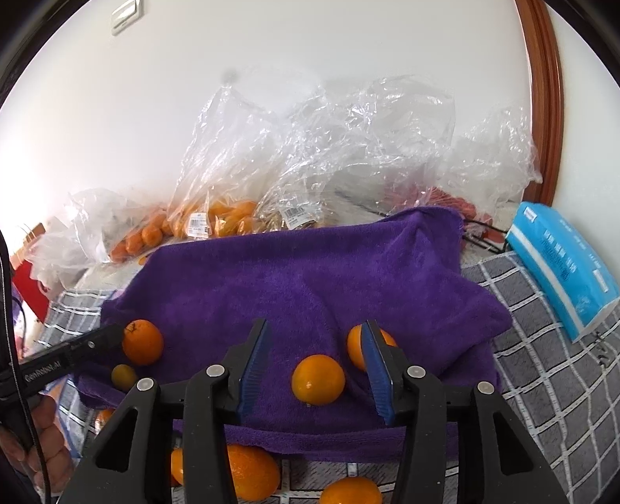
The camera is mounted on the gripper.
Query: Which sits further from the lens, the fuzzy purple towel at (311,271) or the spot at (456,126)?
Result: the spot at (456,126)
Query: Which sits further from the lens, the spot at (122,163) or the spot at (469,158)?
Result: the spot at (122,163)
Query: Which sits further from the lens, the spot at (484,372) or the spot at (323,172)?
Result: the spot at (323,172)
Query: Which sits further from the lens, the spot at (491,135) or the spot at (220,334)?
Result: the spot at (491,135)
Query: Using depth, how far is the spot at (323,172) from the fuzzy purple towel at (311,271)? (Unit: cm) Round it. Don't use digits.
Result: eleven centimetres
Query: Estimate, in the real 3D scene, the distance from the spot at (456,126) to the spot at (122,163). (Unit: cm) Round it. Don't use digits.
Result: sixty-five centimetres
